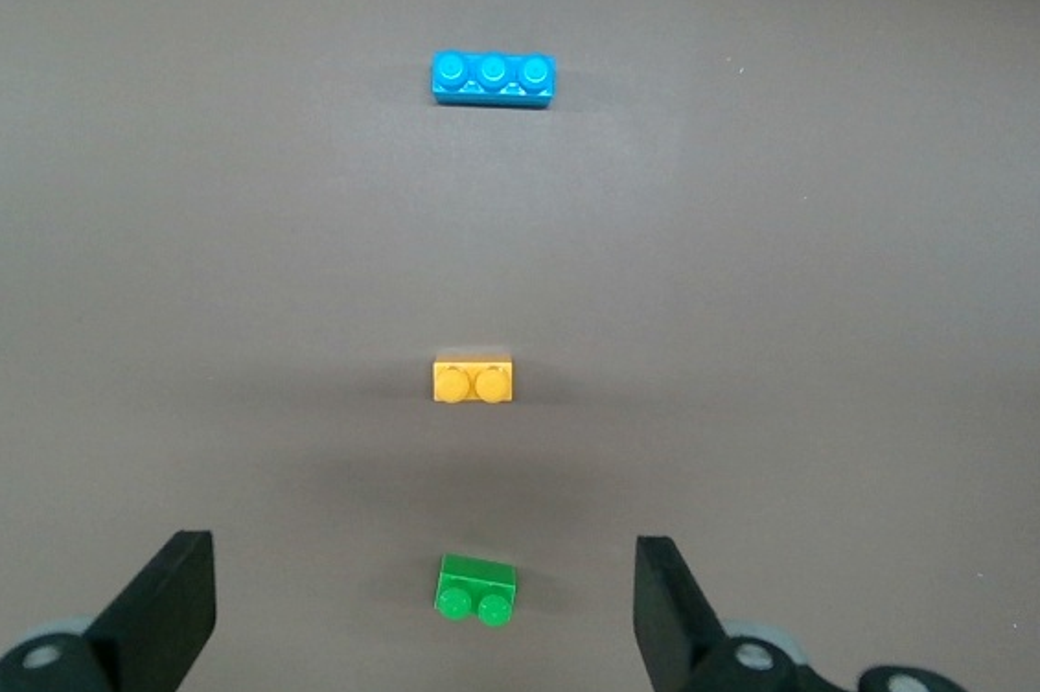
Considering only width, is the green brick at (477,586) too wide to pass between fingers opened to 0.03 meters? Answer: yes
What camera-frame translation would place the blue brick at (464,78) exactly where the yellow block at (461,378) is (left/right, up/down, forward/back)? Give it in meters. No need to be exact. Answer: left: 0.00 meters, then down: 0.23 meters, then forward: 0.01 meters
To head to the blue brick at (464,78), should the green brick at (477,586) move down or up in the image? Answer: up
